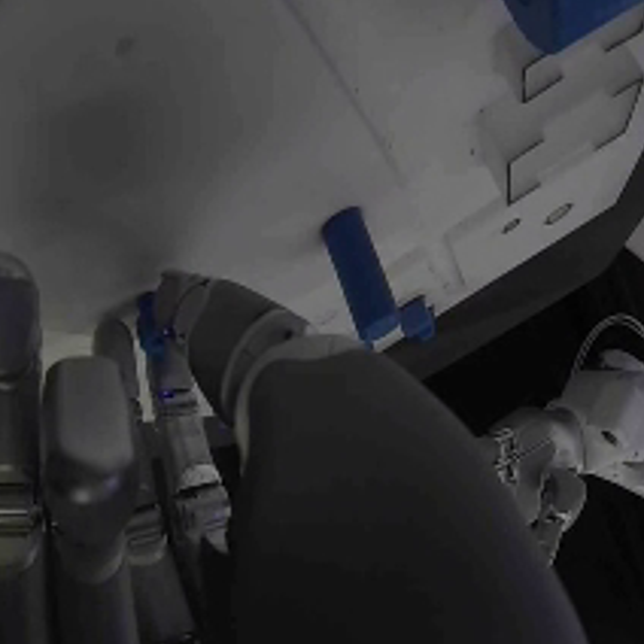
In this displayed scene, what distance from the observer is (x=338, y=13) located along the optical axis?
3.40 inches

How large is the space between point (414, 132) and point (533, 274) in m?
0.37

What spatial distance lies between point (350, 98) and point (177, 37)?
0.05m

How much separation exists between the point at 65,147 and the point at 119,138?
12 millimetres

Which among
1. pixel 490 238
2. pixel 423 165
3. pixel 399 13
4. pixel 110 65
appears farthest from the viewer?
pixel 490 238

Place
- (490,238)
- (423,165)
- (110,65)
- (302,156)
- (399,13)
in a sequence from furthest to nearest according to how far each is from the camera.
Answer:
(490,238) → (423,165) → (302,156) → (399,13) → (110,65)

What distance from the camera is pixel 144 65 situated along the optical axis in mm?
73

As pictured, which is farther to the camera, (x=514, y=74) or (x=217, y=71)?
(x=514, y=74)

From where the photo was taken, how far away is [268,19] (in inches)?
3.10

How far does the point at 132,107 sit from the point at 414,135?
3.74 inches

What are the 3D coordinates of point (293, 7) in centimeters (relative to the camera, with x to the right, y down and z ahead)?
(-0.5, -5.4, 8.0)

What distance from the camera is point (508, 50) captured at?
11.6cm

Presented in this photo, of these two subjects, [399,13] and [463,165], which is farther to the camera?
[463,165]

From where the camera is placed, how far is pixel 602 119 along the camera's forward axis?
150mm

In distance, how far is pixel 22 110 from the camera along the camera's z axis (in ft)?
0.21

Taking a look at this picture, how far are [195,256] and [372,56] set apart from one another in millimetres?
74

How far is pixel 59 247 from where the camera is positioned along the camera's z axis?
0.312 ft

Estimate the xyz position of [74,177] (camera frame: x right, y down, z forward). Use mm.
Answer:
(-55, -28, 82)

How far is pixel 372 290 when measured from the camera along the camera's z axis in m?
0.14

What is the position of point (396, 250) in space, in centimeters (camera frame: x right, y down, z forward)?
(3.9, -3.0, 21.7)

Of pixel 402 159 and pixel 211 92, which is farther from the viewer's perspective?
pixel 402 159

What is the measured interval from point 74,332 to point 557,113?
18.9 cm

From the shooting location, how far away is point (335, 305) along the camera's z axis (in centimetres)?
24.1
